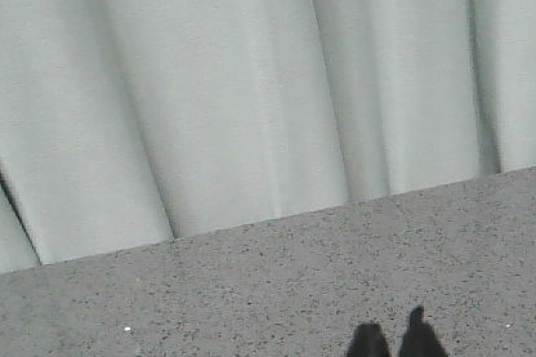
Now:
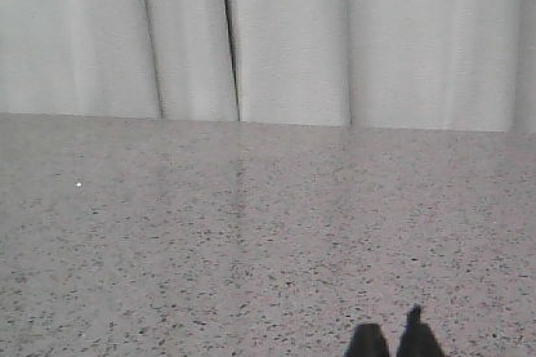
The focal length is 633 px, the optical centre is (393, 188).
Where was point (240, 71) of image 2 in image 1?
[23, 213]
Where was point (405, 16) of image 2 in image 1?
[204, 112]
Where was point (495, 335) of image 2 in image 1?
out of view
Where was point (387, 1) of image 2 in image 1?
[179, 101]
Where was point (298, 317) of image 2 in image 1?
out of view
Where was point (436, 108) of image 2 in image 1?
[263, 196]
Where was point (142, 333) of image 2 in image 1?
out of view
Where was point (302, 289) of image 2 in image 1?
out of view
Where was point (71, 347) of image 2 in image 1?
out of view
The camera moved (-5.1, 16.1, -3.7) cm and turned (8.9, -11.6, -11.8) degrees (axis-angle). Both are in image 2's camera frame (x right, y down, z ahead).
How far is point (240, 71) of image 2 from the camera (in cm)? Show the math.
Match in image 1: (23, 213)
Lens distortion: small
With the camera's turn undone = (23, 213) rotated by (-8.9, 11.6, 11.8) degrees = (168, 248)
Parallax in y = 248 − 71 = 177 px
Pixels from centre = 248 − 188 = 60 px
Depth = (focal length × move down − pixels from centre × move ahead) / parallax = (633 × 16.1 − 60 × (-3.7)) / 177 = (10191.3 − (-222)) / 177 = 10413.3 / 177 = 58.8 cm
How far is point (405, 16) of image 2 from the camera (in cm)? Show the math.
Match in image 1: (204, 112)
Lens distortion: small
With the camera's turn undone = (204, 112) rotated by (-8.9, 11.6, 11.8) degrees = (346, 189)
Parallax in y = 189 − 16 = 173 px
Pixels from centre = 189 − 188 = 1 px
Depth = (focal length × move down − pixels from centre × move ahead) / parallax = (633 × 16.1 − 1 × (-3.7)) / 173 = (10191.3 − (-3.7)) / 173 = 10195 / 173 = 58.9 cm
